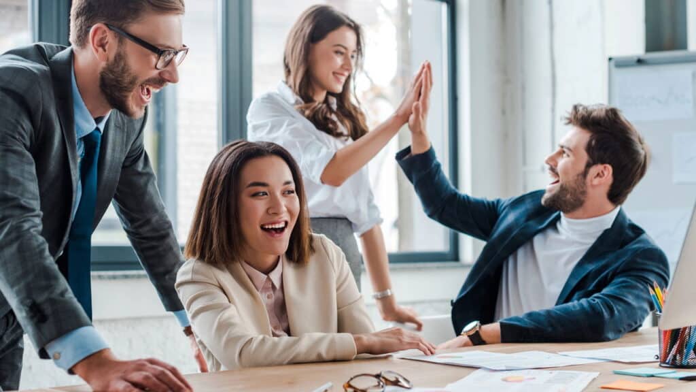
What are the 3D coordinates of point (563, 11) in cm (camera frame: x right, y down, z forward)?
(111, -94, 401)

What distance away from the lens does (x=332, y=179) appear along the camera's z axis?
7.61 feet

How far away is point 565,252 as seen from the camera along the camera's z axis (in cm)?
233

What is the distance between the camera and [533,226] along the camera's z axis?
7.85 ft

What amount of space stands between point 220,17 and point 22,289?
2.40 meters

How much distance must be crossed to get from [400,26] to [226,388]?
3.29m

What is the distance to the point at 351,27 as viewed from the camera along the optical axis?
2.47m

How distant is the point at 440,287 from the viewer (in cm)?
394

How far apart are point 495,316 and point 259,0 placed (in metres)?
2.00

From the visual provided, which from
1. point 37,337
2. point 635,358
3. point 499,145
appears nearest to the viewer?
point 37,337

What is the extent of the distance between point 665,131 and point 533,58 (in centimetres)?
106

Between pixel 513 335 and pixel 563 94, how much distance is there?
7.81ft

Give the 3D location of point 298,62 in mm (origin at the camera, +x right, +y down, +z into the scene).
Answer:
(-154, -411, 2406)

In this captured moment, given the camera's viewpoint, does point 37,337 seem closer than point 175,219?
Yes

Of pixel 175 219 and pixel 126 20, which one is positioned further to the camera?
pixel 175 219

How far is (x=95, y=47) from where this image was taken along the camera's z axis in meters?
1.60

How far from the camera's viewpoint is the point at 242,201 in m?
1.78

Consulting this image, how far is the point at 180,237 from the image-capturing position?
3.40 metres

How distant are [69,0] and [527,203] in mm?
1774

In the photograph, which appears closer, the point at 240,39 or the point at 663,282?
the point at 663,282

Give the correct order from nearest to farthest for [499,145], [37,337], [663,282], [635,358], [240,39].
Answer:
1. [37,337]
2. [635,358]
3. [663,282]
4. [240,39]
5. [499,145]

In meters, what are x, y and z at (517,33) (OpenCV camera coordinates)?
(0.92, -0.88, 4.26)

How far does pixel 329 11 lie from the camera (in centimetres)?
243
